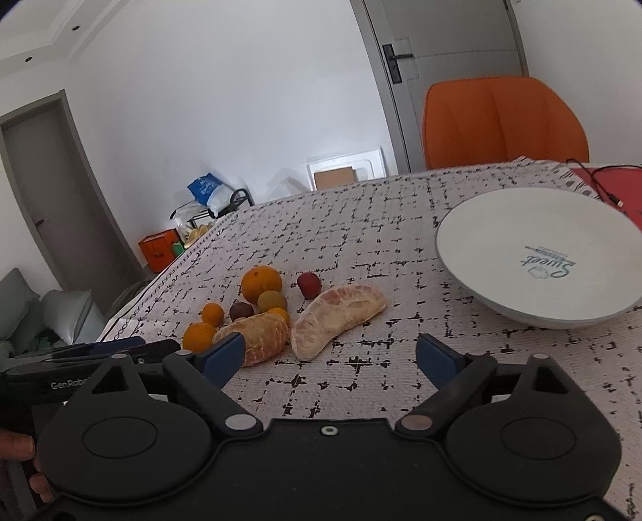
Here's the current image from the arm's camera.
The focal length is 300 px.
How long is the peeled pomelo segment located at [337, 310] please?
about 8.5 cm
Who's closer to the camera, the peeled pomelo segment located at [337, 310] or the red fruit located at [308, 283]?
the peeled pomelo segment
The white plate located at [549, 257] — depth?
about 22.4 cm
